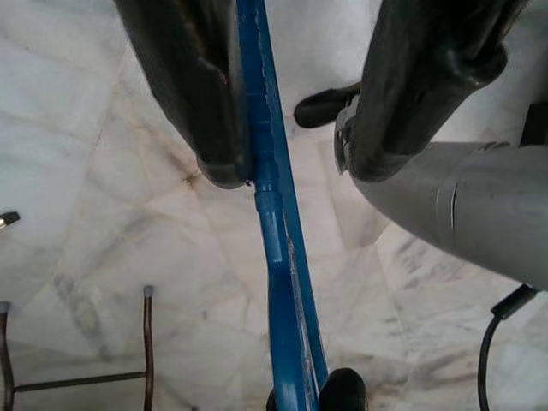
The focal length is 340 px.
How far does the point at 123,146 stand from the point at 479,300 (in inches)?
44.18

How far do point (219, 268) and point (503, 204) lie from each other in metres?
0.812

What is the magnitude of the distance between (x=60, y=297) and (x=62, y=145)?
44.8 cm

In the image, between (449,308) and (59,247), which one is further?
(449,308)

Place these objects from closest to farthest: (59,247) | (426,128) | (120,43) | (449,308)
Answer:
(426,128) → (120,43) → (59,247) → (449,308)

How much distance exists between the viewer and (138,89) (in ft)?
2.261

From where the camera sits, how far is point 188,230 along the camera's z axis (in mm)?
868

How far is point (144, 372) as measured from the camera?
0.925 m

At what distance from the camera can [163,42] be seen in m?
0.060

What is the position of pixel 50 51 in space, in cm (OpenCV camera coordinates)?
(-42.7, -30.5, 64.6)

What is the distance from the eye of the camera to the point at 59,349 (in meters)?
1.021

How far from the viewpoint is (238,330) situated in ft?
3.498

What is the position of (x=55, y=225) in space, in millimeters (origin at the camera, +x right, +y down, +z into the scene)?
(-535, 36, 830)

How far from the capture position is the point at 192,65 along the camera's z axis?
63 millimetres

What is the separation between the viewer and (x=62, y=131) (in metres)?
0.720

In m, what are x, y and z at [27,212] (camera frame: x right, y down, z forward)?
(-0.587, 0.004, 0.808)

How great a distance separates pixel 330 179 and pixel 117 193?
0.505 metres

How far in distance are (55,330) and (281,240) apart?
1145mm

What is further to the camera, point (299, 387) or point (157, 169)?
point (157, 169)

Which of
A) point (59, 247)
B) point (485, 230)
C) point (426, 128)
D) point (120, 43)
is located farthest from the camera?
point (59, 247)

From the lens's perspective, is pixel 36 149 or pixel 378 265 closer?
pixel 36 149

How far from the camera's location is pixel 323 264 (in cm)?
95.5

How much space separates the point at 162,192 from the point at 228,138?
0.778 m
